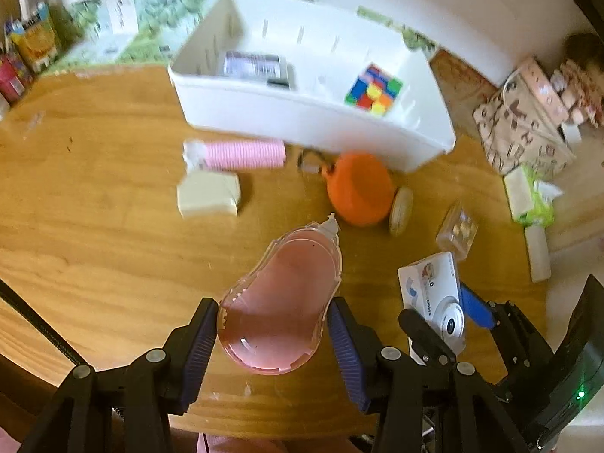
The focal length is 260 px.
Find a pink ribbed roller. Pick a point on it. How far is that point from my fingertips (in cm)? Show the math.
Where the fingertips would meet: pixel (270, 305), depth ≈ 13.1 cm
Pink ribbed roller: pixel (244, 153), depth ≈ 25.0 cm
Ahead = object depth − fingertip depth = 25.0 − 13.1 = 11.9 cm
Right of the fingertips ≈ -2.5 cm
Down from the fingertips ≈ -11.6 cm
Total distance = √(ahead² + right² + down²) = √(11.9² + (-2.5)² + (-11.6)²) = 16.8 cm
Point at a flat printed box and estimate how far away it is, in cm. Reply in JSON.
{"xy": [255, 65], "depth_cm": 27.2}
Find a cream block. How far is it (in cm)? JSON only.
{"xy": [208, 194], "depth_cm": 23.0}
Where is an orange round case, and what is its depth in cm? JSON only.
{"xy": [360, 188], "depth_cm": 23.1}
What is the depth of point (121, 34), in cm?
31.5
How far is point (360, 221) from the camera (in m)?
0.246
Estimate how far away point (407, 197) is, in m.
0.243
